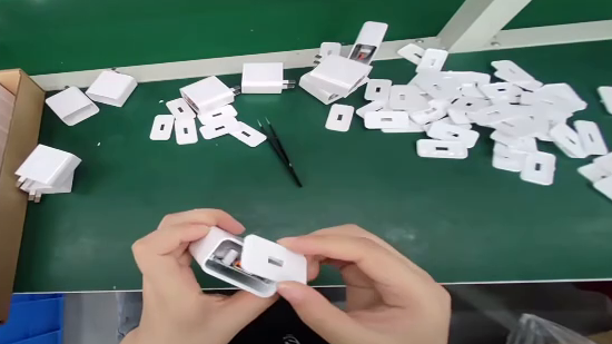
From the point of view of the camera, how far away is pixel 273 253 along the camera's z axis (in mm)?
212

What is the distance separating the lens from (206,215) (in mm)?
230

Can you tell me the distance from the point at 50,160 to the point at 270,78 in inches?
11.72

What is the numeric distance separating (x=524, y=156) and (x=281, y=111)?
26.1cm

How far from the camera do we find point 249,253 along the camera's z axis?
199mm

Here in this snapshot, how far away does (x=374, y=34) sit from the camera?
468 millimetres

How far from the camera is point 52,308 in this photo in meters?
0.885

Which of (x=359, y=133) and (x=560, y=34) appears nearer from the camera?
(x=359, y=133)

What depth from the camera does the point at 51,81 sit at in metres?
0.430

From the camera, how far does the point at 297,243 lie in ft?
0.719

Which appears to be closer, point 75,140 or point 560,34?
point 75,140

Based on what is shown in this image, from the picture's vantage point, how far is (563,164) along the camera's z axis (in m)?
0.477

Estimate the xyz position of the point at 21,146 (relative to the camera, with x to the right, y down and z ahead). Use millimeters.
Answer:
(-331, -37, 342)

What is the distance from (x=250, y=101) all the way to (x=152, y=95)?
136mm

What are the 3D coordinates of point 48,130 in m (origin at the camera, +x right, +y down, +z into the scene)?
(-0.340, -0.073, 0.398)

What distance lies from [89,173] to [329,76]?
32.4cm

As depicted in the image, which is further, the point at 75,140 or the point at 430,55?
the point at 430,55

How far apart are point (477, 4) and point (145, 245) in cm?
48.8

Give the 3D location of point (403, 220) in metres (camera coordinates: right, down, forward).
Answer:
(0.093, 0.064, 0.419)

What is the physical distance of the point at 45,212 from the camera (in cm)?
35.4

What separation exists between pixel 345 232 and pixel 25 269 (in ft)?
1.134
